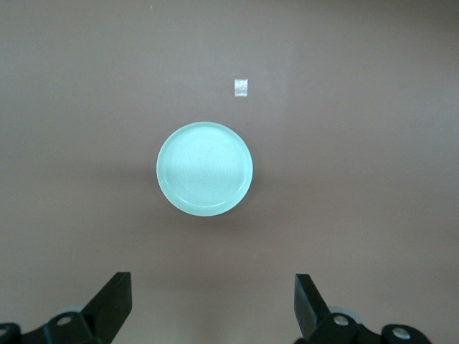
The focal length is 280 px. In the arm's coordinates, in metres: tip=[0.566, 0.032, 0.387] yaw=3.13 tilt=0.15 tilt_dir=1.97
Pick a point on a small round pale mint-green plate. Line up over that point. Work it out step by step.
Small round pale mint-green plate: at (204, 166)
Where the gripper would land: (214, 161)
Gap right in the picture ≈ -0.018 m
Gap up in the picture ≈ -0.009 m
Picture right, in the arm's axes = (cos(yaw), sin(yaw)) = (cos(3.13), sin(3.13)) = (-1.000, 0.012)
Picture up, in the arm's axes = (-sin(yaw), cos(yaw)) = (-0.012, -1.000)
Move = gap right * picture right + gap up * picture up = -0.018 * (-1.000, 0.012) + (-0.009) * (-0.012, -1.000) = (0.018, 0.009) m
Target = tip + move = (0.566, 0.032) + (0.018, 0.009) = (0.584, 0.041) m
Distance to move = sqrt(0.018^2 + 0.009^2) = 0.02012 m
Lined up already (within 0.02 m)? 0.02012 >= 0.02, so no
